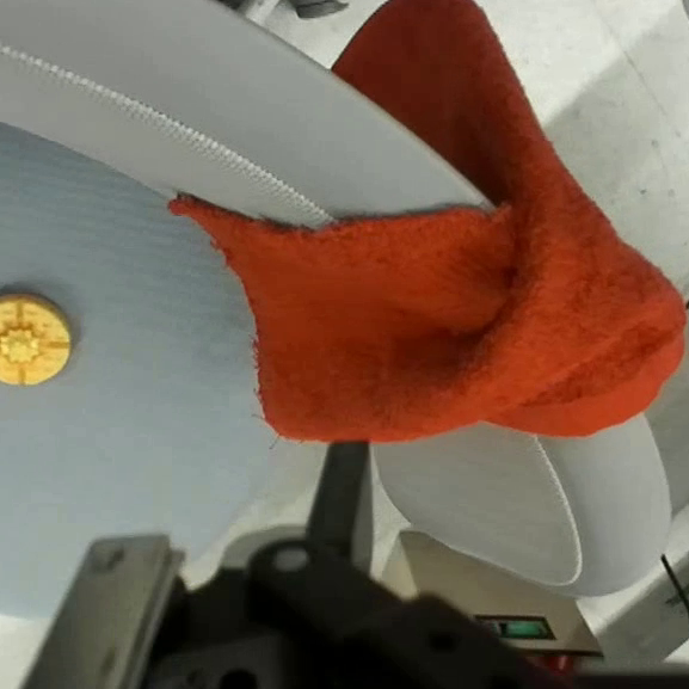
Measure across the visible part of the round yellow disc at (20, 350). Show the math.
Physical size ≈ 7.7 cm
Edges: (20, 290), (20, 386)
Size in the image = 386 - 290 = 96 px
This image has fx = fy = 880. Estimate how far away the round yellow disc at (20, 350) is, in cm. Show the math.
Distance from the camera = focal length · physical size / size in the image = 880 · 7.7 / 96 = 70.6 cm
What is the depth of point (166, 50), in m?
0.256
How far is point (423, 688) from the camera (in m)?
0.089
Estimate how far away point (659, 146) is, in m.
1.249
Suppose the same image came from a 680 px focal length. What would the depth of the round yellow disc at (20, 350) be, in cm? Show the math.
Distance from the camera = focal length · physical size / size in the image = 680 · 7.7 / 96 = 54.5 cm
